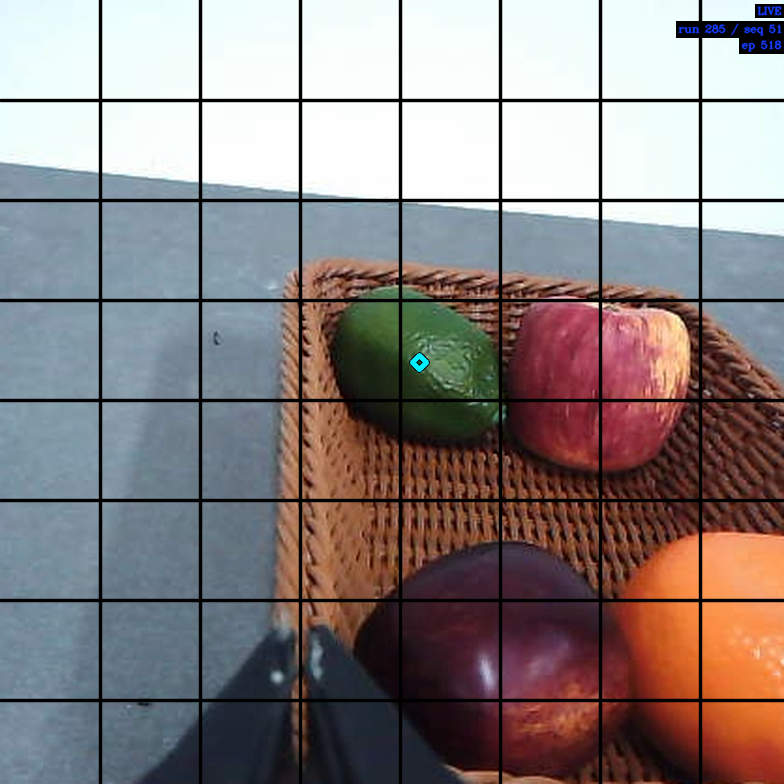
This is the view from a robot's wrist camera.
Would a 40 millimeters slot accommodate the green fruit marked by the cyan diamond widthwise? No.
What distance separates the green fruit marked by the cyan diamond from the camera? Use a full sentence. The distance between the lens and the green fruit marked by the cyan diamond is 348 millimeters.
